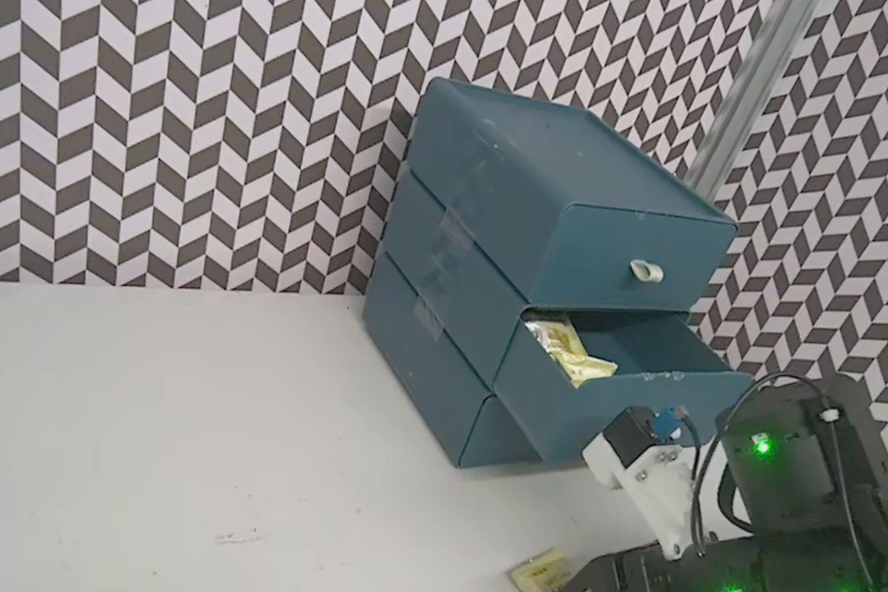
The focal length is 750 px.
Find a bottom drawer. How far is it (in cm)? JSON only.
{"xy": [475, 430], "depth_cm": 60.9}
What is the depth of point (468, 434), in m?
0.61
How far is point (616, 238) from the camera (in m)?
0.55
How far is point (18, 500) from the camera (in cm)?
46.9
